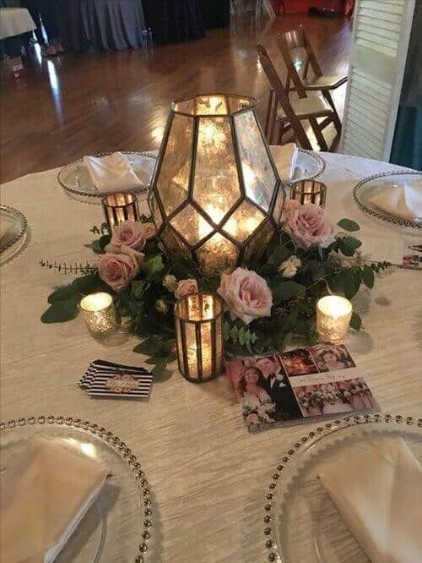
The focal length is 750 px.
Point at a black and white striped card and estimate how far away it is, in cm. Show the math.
Location: (116, 380)
Edge pixels: (81, 378), (151, 384)
Size in the image = sqrt((151 - 81)^2 + (384 - 378)^2) = 70 px
Real size ≈ 9.8 cm
Depth = focal length * real size / size in the image = 750 * 9.8 / 70 = 105.0 cm
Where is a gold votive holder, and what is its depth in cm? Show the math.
Location: (199, 336)
Edge pixels: (198, 293), (200, 382)
Size in the image = sqrt((200 - 198)^2 + (382 - 293)^2) = 89 px
Real size ≈ 12.1 cm
Depth = focal length * real size / size in the image = 750 * 12.1 / 89 = 102.0 cm
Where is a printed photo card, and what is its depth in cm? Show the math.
Location: (298, 385)
Edge pixels: (234, 386), (365, 383)
Size in the image = sqrt((365 - 234)^2 + (386 - 383)^2) = 131 px
Real size ≈ 17.9 cm
Depth = focal length * real size / size in the image = 750 * 17.9 / 131 = 102.5 cm
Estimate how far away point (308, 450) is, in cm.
93.0
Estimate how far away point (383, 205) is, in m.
1.403
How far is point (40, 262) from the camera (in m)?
1.292
